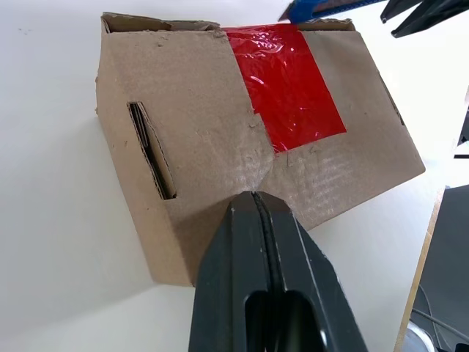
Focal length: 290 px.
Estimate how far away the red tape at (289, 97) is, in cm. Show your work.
Real size ≈ 5.7 cm
Edges: (259, 26), (309, 142)
Size in pixels = √((309 - 259)² + (142 - 26)²) = 126 px
Depth = focal length · real size / size in pixels = 290 · 5.7 / 126 = 13.1 cm
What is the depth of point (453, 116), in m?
0.299
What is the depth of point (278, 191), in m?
0.108
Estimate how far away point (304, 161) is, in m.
0.117
